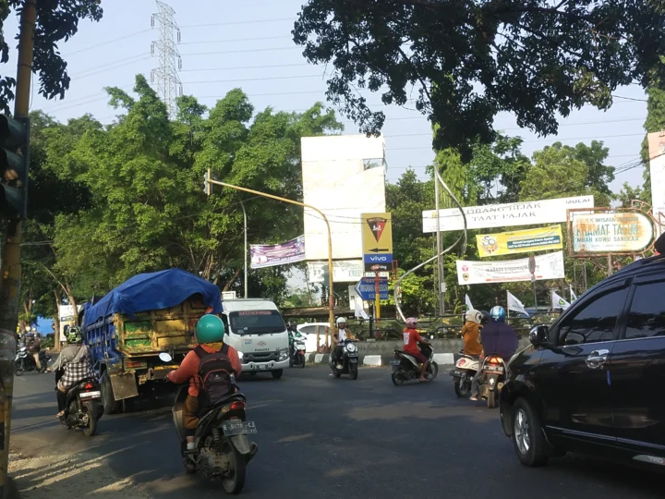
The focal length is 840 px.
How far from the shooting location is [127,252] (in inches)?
1427

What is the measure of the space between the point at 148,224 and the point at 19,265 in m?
29.4

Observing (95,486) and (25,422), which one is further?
(25,422)

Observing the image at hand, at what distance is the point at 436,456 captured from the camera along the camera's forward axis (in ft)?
27.7

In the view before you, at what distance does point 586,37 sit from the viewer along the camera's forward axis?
9606mm

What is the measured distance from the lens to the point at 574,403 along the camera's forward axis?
21.8ft

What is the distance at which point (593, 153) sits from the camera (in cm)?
5281

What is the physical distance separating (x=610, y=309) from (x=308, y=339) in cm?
2879

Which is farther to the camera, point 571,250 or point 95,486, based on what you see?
point 571,250

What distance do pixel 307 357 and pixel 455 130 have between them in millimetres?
20727

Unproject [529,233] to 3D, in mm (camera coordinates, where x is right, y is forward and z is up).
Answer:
(8916, 37552, 730)

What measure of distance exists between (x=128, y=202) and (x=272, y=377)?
1778 centimetres

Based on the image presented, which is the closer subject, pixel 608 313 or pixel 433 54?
pixel 608 313

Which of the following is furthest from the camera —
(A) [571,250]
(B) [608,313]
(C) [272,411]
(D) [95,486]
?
(A) [571,250]

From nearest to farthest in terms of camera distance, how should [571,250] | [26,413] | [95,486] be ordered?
[95,486] < [26,413] < [571,250]

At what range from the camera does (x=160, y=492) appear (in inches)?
297

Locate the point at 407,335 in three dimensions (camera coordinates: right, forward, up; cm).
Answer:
(157, 1733, -180)

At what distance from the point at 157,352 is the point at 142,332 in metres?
0.46

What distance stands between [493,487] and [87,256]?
32676 millimetres

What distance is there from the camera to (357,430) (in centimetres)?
1064

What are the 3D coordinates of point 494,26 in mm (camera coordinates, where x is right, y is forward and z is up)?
(1919, 9841, 2640)

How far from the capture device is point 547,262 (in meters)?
36.3

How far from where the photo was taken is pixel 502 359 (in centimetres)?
1259
